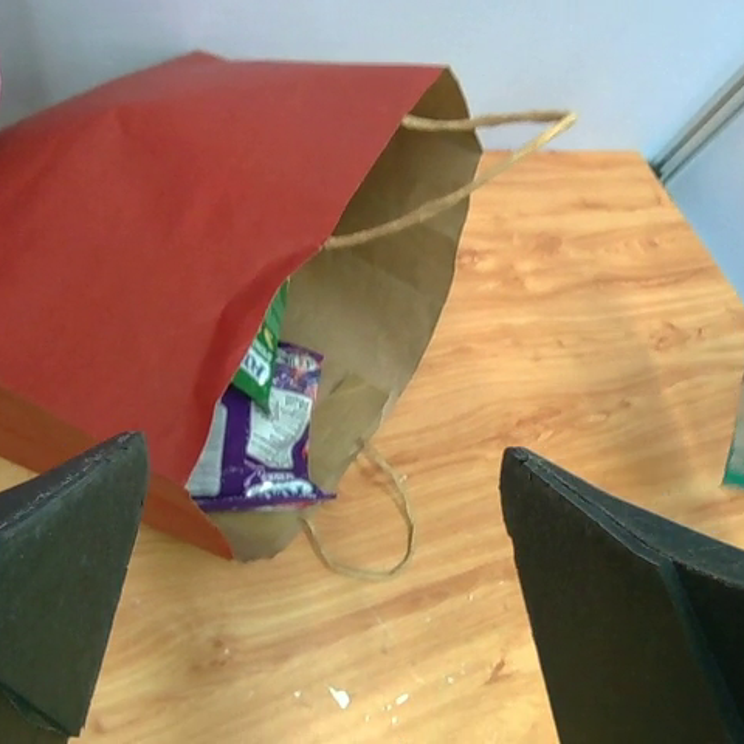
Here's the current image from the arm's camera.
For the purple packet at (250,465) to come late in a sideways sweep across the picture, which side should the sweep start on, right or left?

right

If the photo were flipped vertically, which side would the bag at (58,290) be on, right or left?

left

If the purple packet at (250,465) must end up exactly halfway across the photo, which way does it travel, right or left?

right

